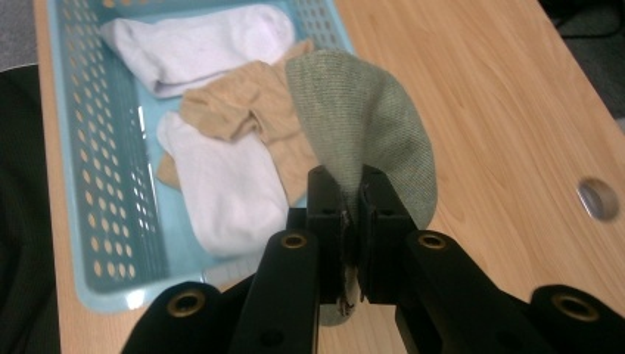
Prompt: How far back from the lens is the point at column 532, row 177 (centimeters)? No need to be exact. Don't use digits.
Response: thirty-four centimetres

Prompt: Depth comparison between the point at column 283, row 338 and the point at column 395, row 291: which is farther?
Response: the point at column 395, row 291

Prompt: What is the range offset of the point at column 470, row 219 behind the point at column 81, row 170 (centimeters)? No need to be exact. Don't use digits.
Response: eleven centimetres

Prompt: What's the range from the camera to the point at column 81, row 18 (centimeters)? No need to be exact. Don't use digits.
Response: twenty-six centimetres

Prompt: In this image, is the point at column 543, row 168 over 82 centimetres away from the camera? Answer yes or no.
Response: no

